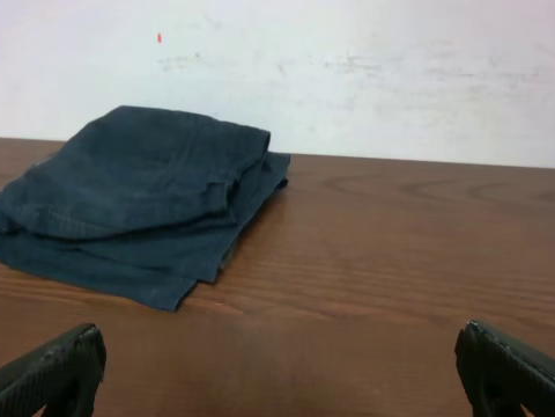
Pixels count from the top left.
Operator: how far is it the point at (254, 139) to the point at (511, 227)
Give it in centimetres. Just the number.
Robot: 33.6
Operator: Along the viewing direction, how far away is the point at (253, 66) in centimetres? Just the number.
Robot: 55.0
Operator: is the camera less than 13 cm away from the point at (332, 383)
Robot: no
Operator: dist the point at (253, 66) to the point at (133, 177) in centimetres? Just the number.
Robot: 25.0
Operator: Distance of the point at (94, 79) from the lens in centimetres? Just the number.
Robot: 56.9
Operator: Estimate the distance that separates the point at (94, 79) and the point at (332, 383). Give it in centimetres. Just the number.
Robot: 54.3
